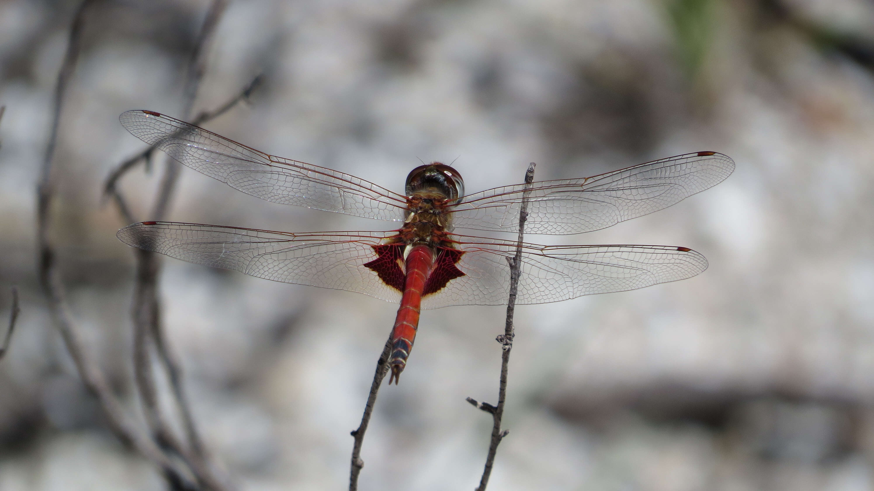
<question>how big is the dragonfly at pixel x=427, y=228 lengthwise
In millimetres, please.</question>
<answer>About 81 mm.</answer>
<question>Please tell me the depth of the dragonfly at pixel x=427, y=228 as seen from the camera. In millimetres, please.</question>
<answer>About 95 mm.</answer>
